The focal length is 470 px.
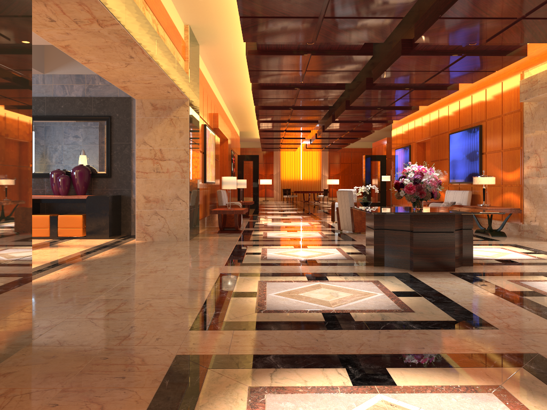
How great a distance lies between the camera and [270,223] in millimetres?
13411

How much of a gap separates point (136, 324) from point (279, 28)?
15.1ft

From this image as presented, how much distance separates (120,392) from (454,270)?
15.0 feet

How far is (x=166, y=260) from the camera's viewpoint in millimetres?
6722

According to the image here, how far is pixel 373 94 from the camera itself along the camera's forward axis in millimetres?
11506

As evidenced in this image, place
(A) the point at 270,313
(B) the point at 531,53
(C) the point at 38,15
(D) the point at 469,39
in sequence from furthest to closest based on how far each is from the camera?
(B) the point at 531,53
(D) the point at 469,39
(C) the point at 38,15
(A) the point at 270,313

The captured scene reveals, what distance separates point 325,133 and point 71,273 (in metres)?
15.4

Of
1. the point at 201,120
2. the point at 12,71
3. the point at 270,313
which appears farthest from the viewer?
the point at 201,120

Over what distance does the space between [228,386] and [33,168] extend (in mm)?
9169

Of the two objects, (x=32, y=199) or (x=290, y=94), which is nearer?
(x=32, y=199)

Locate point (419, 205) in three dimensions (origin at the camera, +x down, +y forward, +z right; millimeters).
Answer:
(269, 6460, 1994)

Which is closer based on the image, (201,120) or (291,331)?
(291,331)

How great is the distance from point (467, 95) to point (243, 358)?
38.4ft

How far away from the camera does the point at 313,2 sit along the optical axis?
18.8 ft

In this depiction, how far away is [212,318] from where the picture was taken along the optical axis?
12.4ft

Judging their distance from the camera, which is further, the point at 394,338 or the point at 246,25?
the point at 246,25

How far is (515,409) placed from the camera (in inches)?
88.8

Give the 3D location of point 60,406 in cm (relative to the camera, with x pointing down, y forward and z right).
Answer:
(106, 228, -103)

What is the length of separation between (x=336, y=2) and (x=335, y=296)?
348 centimetres

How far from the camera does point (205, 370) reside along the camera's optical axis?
272cm

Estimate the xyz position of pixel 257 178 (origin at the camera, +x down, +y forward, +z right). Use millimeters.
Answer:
(-347, 21891, -729)

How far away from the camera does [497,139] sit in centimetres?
1103

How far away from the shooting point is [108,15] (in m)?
4.64
